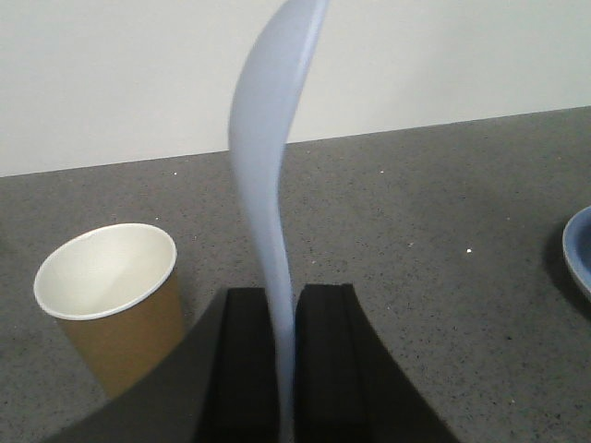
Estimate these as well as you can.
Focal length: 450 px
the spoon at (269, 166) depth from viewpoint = 3.5 inches.
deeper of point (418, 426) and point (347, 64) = Point (347, 64).
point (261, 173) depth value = 3.5 inches.
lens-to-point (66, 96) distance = 24.3 inches.
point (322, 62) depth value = 25.3 inches.
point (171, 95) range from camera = 25.1 inches.
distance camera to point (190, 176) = 25.1 inches.
